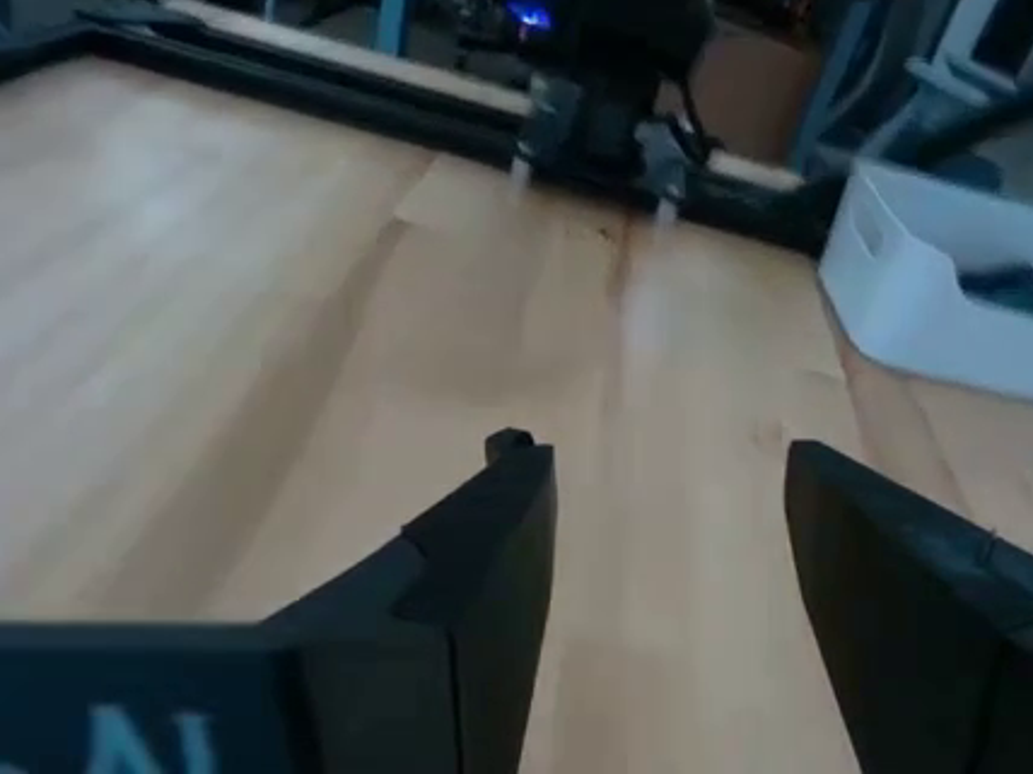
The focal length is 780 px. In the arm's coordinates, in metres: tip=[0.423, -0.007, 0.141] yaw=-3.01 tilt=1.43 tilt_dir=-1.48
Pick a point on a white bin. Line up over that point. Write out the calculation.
White bin: pixel (913, 302)
Going straight down, the gripper lands: below the picture
Error right in the picture ≈ 0.188 m
Error up in the picture ≈ 0.317 m
Picture right, in the arm's axes = (cos(yaw), sin(yaw)) = (cos(-3.01), sin(-3.01)) = (-0.991, -0.131)
Picture up, in the arm's axes = (-sin(yaw), cos(yaw)) = (0.131, -0.991)
Move = error right × picture right + error up × picture up = 0.188 × (-0.991, -0.131) + 0.317 × (0.131, -0.991) = (-0.145, -0.339) m
New position = tip + move = (0.423, -0.007) + (-0.145, -0.339) = (0.278, -0.346) m
Distance to move = √((-0.145)² + (-0.339)²) = 0.369 m
Lined up before the move (within 0.02 m)? 0.369 ≥ 0.02, so no
